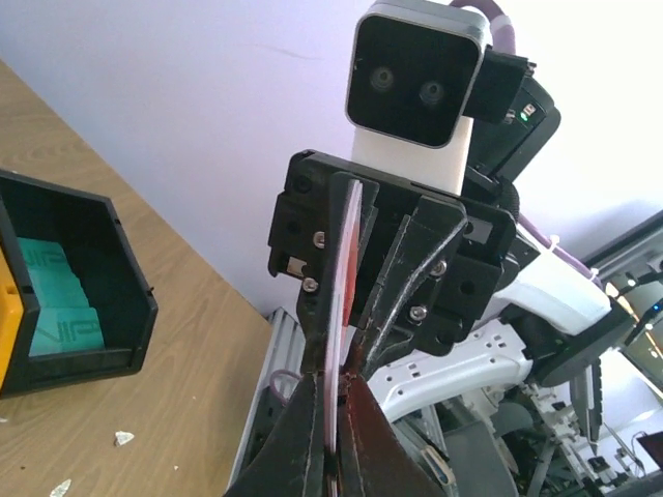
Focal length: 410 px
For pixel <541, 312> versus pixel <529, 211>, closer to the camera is pixel <541, 312>.
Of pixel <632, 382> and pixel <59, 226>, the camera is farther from pixel <632, 382>.
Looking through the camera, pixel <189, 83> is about 60.5 cm away.
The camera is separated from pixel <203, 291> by 60.5 cm.
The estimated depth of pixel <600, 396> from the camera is 65.9 cm.
